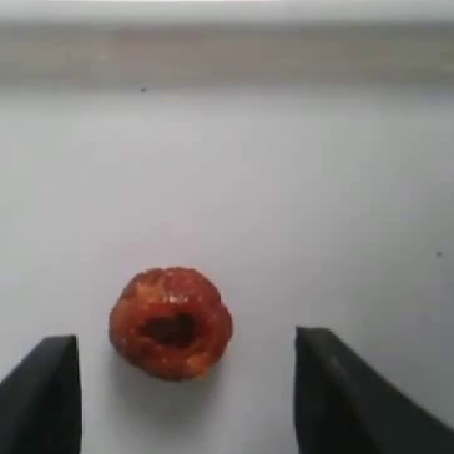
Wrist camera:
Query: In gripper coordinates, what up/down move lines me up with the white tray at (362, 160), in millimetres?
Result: up 32 mm
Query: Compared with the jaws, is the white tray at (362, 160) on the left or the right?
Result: right
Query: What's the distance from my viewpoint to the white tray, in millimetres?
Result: roughly 150 mm
